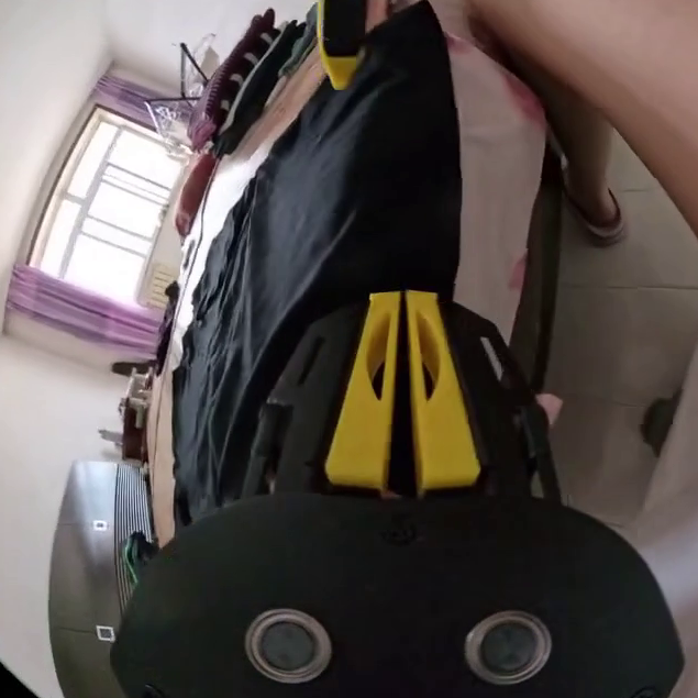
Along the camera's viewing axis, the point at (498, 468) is 6.4 cm out.
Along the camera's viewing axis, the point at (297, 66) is 61.9 cm out.
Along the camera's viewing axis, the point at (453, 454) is 6.9 cm out.
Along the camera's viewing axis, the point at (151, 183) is 458.4 cm out.
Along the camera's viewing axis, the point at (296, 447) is 7.4 cm out.
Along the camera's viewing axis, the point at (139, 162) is 434.7 cm out.
